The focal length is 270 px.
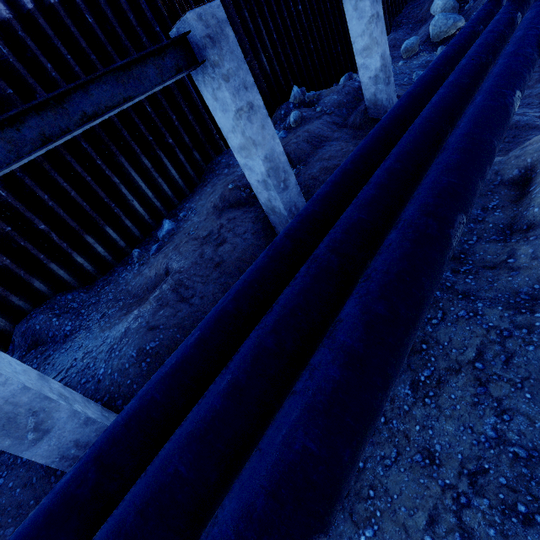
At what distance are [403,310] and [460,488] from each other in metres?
2.13

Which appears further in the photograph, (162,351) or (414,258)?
(162,351)

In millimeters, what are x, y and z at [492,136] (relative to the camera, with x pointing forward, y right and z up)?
(3672, 3024, 1819)

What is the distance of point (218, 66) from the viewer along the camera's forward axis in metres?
3.93

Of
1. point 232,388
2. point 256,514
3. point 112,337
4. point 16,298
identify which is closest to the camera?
point 256,514

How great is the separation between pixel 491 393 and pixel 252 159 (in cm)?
477

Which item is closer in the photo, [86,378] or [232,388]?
[232,388]

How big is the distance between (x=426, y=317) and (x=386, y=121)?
3970 millimetres

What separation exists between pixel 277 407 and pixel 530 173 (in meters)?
6.62

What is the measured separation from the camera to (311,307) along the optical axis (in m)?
2.82

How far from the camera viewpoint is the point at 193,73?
4227 millimetres

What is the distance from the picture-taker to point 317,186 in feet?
22.1

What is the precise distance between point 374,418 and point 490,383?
2206 millimetres

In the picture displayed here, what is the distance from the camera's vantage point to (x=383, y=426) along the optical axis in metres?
3.65

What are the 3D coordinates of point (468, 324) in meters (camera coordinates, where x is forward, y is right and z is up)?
(3.67, 2.70, -0.74)

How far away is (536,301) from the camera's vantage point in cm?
357

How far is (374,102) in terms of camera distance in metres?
7.63

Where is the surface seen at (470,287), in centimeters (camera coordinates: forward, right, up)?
(406, 302, -26)

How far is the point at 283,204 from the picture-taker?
5.23 m

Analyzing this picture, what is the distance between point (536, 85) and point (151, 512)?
488 inches

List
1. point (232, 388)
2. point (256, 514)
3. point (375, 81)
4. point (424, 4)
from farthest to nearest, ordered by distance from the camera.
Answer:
point (424, 4)
point (375, 81)
point (232, 388)
point (256, 514)

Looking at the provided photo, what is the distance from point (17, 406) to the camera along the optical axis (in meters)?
2.91

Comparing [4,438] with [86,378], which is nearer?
[4,438]
